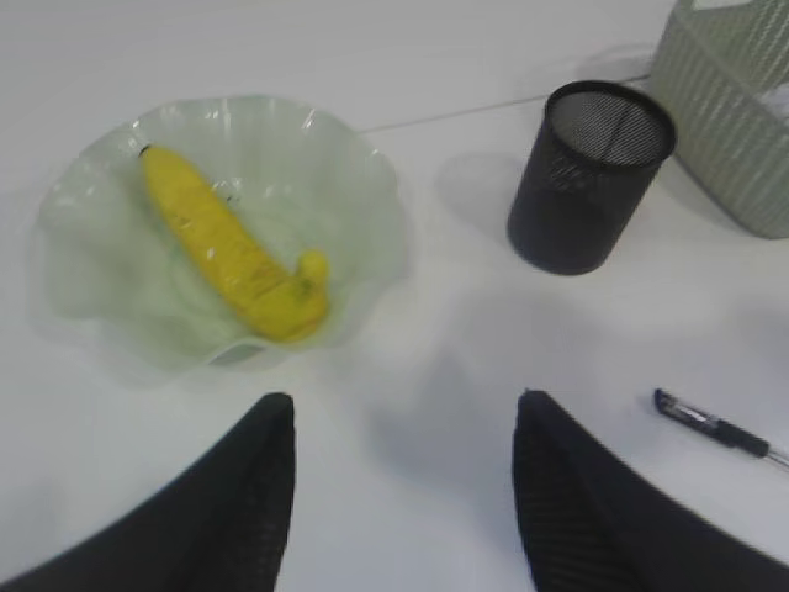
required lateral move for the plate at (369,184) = left
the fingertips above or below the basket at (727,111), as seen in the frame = below
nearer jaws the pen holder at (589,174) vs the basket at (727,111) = pen holder
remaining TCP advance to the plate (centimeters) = 31.1
